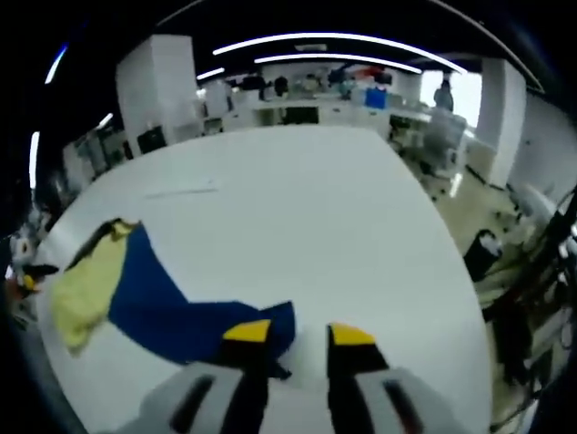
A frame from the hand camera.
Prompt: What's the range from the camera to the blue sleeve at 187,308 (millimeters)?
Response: 177mm or so.

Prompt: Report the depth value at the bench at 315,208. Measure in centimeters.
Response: About 31.1cm.

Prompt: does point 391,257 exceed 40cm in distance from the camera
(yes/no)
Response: no

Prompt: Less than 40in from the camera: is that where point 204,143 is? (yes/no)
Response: yes

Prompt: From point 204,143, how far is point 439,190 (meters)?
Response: I'd say 2.465m.

